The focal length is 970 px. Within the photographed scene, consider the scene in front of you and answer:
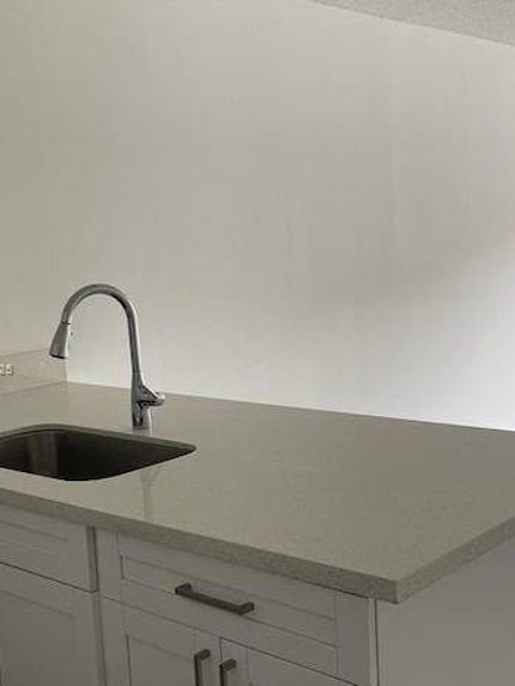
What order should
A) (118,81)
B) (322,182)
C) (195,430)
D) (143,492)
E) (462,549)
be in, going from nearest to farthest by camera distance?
(462,549), (143,492), (195,430), (118,81), (322,182)

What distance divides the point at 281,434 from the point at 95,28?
1712 mm

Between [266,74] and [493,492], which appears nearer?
[493,492]

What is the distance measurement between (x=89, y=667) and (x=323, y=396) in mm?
2475

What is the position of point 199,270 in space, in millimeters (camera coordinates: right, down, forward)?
(-213, -268, 3616)

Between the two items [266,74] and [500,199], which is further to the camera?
[500,199]

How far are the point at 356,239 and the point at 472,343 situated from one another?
1.19 metres

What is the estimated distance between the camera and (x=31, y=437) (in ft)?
8.24

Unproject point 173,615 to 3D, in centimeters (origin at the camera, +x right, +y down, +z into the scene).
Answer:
(-14, 46, 163)

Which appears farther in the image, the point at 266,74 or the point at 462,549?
the point at 266,74

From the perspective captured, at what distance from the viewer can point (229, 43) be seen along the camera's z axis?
3714 millimetres

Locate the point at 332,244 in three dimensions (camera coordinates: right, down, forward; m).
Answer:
(0.33, -0.43, 4.21)

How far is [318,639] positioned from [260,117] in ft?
9.11

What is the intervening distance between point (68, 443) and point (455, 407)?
2982 mm

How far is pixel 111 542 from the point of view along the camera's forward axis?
5.68 ft

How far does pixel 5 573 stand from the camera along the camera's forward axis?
1988 mm

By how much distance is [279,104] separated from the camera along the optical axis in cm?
393

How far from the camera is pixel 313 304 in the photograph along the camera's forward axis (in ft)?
13.5

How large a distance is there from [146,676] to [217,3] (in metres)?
2.70

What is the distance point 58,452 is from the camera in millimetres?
2525

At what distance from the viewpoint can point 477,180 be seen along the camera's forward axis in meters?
5.18

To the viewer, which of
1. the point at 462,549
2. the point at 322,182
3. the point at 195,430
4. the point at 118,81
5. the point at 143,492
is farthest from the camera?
the point at 322,182

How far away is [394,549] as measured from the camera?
137 centimetres
